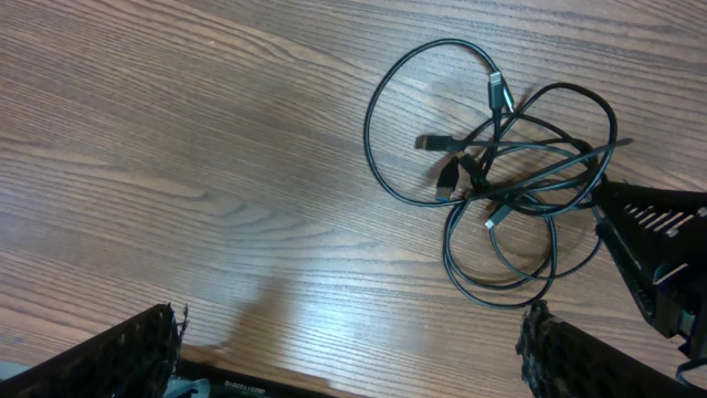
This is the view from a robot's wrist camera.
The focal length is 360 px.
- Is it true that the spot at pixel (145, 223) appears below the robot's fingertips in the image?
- no
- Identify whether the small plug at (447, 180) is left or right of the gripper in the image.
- right
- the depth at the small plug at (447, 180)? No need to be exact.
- approximately 13 inches
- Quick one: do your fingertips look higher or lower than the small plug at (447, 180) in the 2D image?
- lower
